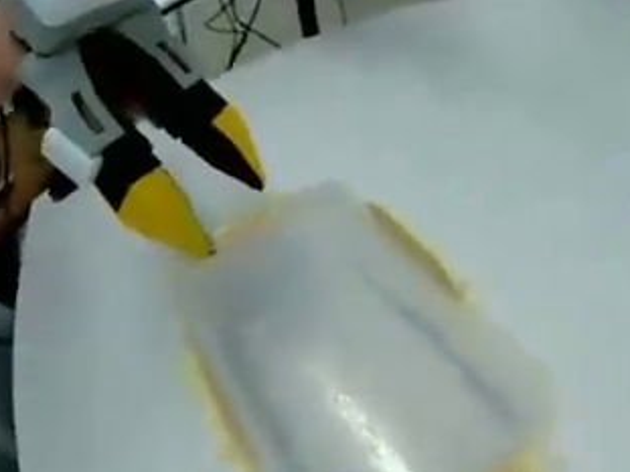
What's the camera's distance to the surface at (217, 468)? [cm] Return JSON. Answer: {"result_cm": 21.0}
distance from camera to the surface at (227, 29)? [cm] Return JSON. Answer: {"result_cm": 94.0}
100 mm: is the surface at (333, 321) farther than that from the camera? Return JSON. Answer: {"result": true}
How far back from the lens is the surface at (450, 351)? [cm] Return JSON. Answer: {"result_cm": 21.5}
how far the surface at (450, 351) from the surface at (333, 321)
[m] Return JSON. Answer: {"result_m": 0.072}
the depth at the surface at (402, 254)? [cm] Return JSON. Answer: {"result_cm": 27.0}
